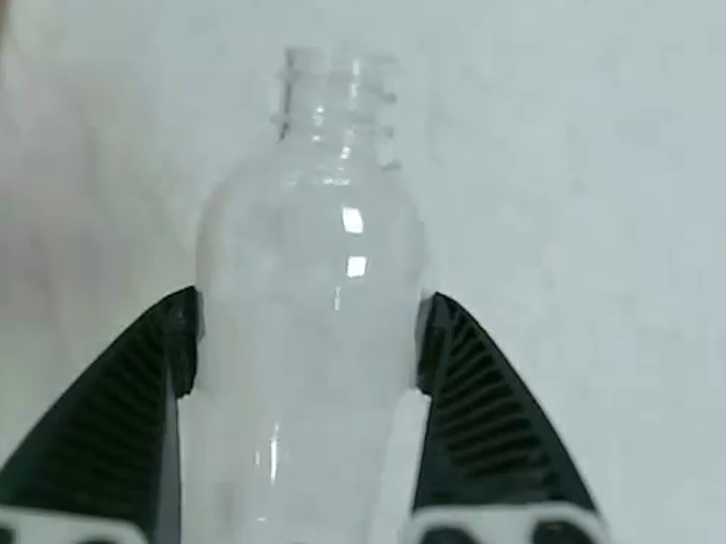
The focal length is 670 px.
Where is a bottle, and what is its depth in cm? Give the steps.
Location: (310, 266)
Endpoints: (204, 322), (414, 333)
Apparent size = sqrt((414 - 204)^2 + (333 - 322)^2) = 210 px
True size ≈ 4.5 cm
Distance from the camera = focal length * true size / apparent size = 670 * 4.5 / 210 = 14.4 cm
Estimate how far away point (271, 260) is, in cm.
13.8
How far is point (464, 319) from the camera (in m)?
0.132
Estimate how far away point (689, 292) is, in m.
0.248
